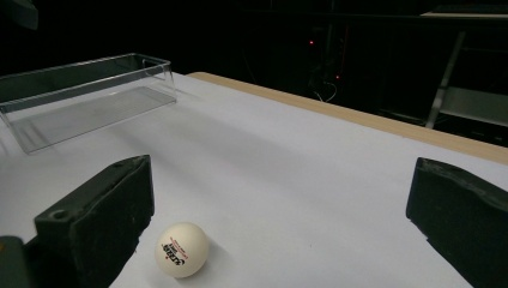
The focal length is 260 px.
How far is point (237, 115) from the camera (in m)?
0.461
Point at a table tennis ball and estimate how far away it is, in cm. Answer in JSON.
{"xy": [182, 246], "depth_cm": 18.6}
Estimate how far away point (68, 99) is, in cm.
38.5
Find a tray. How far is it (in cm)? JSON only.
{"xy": [66, 100], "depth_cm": 38.4}
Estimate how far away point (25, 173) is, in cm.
33.3
